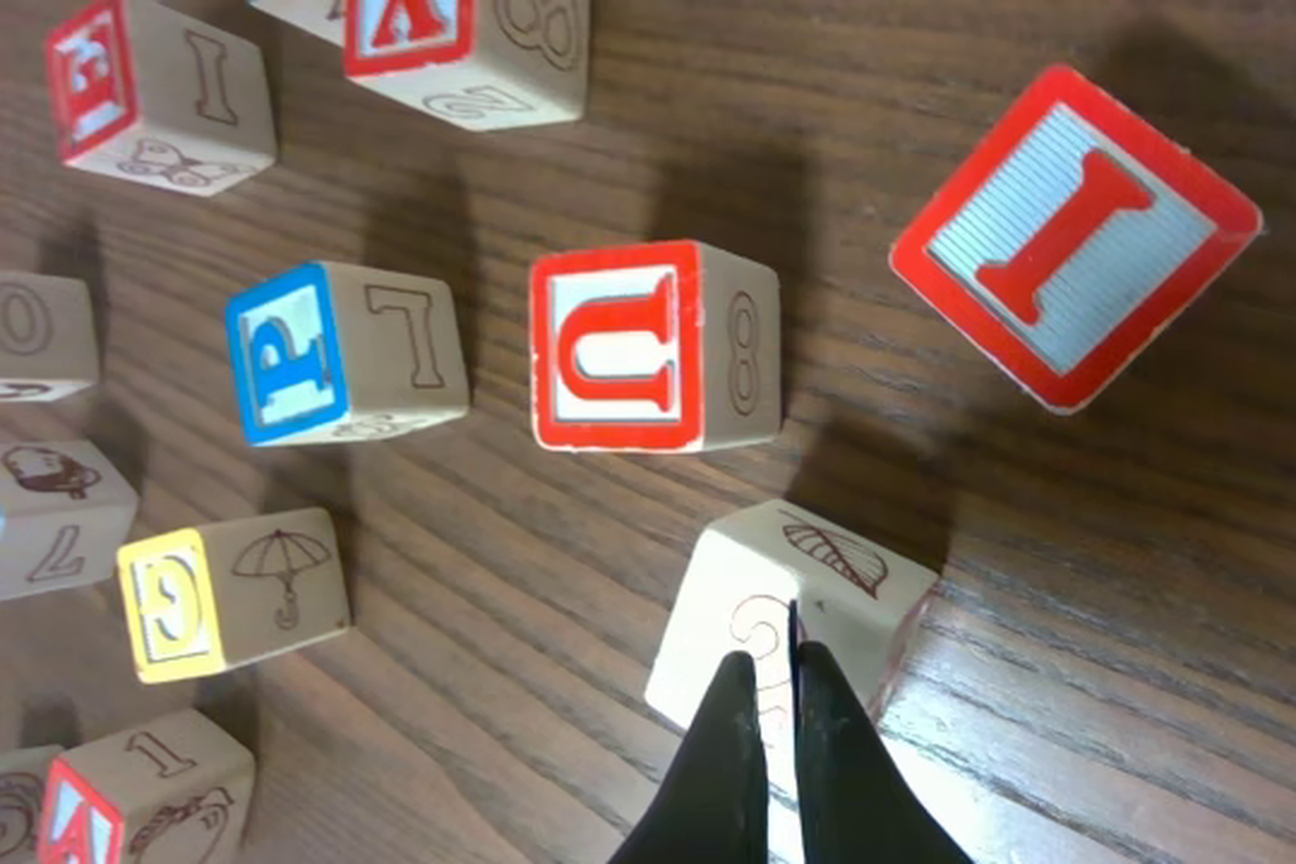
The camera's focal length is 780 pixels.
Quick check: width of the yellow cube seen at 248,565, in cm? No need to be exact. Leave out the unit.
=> 3
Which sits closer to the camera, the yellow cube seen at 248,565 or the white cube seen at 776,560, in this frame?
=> white cube
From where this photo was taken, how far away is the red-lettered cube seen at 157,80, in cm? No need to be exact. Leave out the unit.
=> 16
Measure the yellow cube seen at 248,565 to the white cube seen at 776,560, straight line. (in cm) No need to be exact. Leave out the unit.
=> 12
